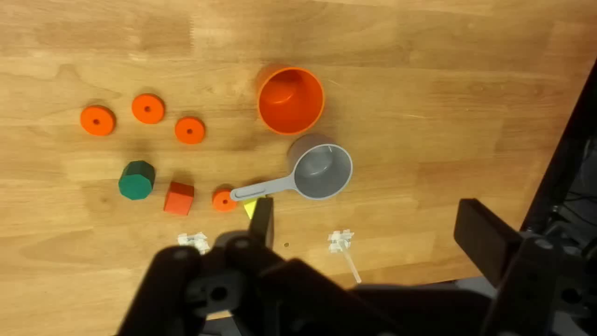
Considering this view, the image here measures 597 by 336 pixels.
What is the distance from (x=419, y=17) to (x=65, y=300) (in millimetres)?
657

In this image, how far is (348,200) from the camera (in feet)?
1.888

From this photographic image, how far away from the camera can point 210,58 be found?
1.369 feet

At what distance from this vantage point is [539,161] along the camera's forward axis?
0.657m

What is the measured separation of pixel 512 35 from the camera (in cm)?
51.6

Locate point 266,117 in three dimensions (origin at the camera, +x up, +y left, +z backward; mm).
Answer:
(63, 41, -413)

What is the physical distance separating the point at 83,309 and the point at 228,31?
474 mm

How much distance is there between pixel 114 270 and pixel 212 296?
48.6 cm

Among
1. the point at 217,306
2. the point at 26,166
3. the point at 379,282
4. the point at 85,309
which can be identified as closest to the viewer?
the point at 217,306

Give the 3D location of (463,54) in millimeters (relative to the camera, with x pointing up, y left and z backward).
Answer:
(171, -242, -508)

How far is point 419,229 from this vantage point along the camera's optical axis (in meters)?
0.653

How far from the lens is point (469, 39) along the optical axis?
0.500 metres

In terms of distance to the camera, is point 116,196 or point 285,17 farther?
point 116,196

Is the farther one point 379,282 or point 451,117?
point 379,282

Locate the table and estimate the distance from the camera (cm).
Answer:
(467,116), 56.2 cm

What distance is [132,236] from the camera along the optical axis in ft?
1.635

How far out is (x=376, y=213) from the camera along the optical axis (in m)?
0.606

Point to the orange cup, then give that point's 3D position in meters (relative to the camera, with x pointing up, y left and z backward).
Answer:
(294,100), at (0.093, 0.008, -0.457)

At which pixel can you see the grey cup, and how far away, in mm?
[323,173], 524 mm

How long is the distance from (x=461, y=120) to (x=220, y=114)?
387 mm
